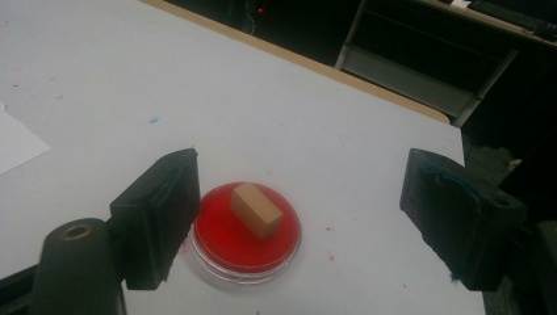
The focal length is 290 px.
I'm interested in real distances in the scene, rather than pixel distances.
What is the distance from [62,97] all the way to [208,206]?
0.205 m

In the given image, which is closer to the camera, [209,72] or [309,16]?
[209,72]

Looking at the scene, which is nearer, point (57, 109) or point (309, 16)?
point (57, 109)

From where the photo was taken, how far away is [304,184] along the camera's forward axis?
0.878ft

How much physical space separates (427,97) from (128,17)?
1500 millimetres

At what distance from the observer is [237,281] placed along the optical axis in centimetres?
18.2

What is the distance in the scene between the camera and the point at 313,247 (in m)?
0.218

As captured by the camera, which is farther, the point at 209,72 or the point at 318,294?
the point at 209,72

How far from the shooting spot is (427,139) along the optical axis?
38.7 centimetres

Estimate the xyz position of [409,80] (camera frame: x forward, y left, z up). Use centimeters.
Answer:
(152.9, -70.5, 41.2)

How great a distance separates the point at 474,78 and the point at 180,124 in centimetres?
155.5

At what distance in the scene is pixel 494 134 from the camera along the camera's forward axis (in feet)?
4.955

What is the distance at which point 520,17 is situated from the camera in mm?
1164

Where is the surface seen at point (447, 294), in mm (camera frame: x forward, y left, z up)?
(215, -128, -104)

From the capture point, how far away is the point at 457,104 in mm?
1478

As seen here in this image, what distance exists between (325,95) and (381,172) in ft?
0.520

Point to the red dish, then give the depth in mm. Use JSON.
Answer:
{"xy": [246, 236], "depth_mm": 195}

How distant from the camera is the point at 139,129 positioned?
0.274 meters

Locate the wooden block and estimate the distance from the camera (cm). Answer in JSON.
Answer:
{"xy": [255, 210], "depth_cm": 18.4}
